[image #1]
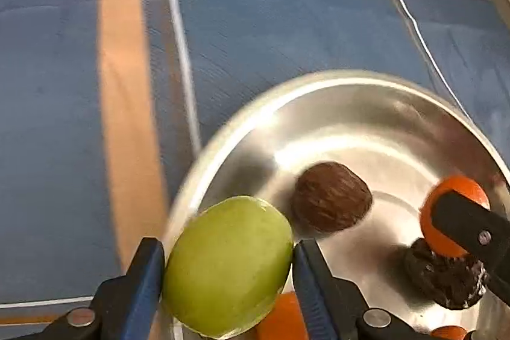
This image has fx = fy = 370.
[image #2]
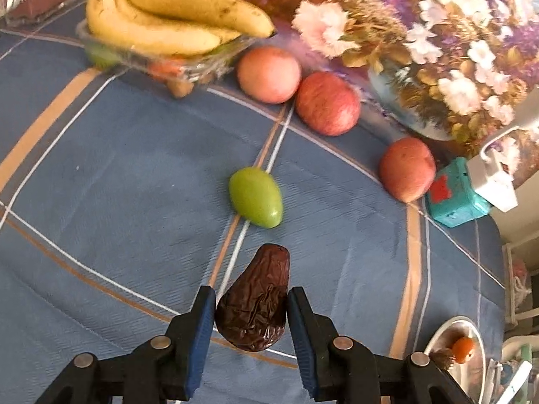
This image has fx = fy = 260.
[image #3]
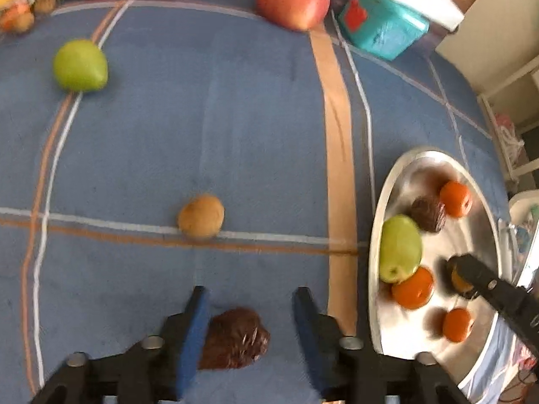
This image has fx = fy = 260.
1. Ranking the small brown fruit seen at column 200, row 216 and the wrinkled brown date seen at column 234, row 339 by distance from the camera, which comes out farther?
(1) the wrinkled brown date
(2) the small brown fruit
(2)
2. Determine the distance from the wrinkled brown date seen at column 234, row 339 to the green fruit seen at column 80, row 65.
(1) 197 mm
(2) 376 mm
(1)
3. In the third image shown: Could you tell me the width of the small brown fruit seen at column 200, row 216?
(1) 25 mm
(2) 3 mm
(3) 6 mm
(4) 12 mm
(1)
